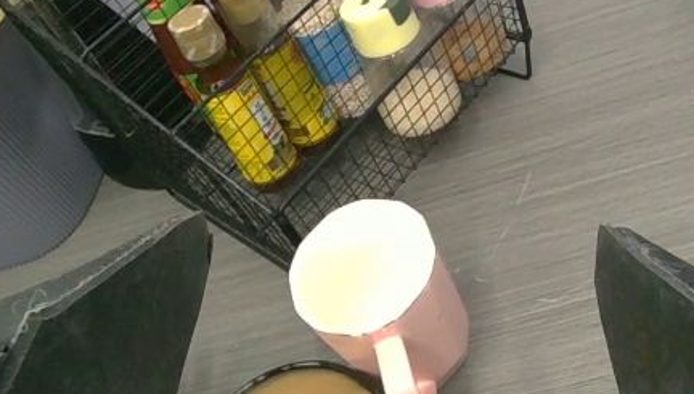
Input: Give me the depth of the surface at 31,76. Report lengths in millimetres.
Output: About 609 mm
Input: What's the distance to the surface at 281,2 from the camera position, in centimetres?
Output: About 48 cm
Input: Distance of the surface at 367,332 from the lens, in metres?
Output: About 0.35 m
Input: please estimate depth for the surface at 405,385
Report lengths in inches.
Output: About 13 in
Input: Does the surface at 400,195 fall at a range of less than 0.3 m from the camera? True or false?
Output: False
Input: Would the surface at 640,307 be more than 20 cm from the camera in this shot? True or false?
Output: False
